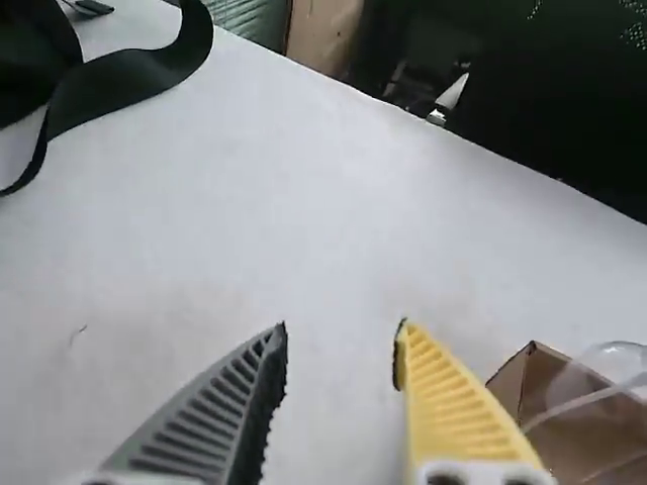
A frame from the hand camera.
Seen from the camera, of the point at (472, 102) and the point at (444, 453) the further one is the point at (472, 102).
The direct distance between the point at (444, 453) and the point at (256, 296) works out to 218 mm.
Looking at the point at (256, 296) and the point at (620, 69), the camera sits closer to the point at (256, 296).
